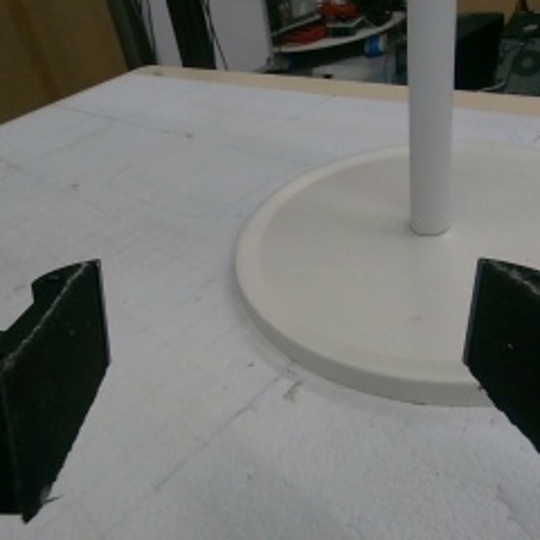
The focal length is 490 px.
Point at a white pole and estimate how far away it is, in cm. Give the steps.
Position in the image: (424, 151)
Opposite edges: (410, 118), (451, 118)
Span in the image = 451 - 410 = 41 px
Real span ≈ 1.7 cm
Distance from the camera = focal length · real span / span in the image = 490 · 1.7 / 41 = 20.3 cm
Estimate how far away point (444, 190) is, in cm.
23.4
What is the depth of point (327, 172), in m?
0.325
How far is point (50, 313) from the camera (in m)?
0.078
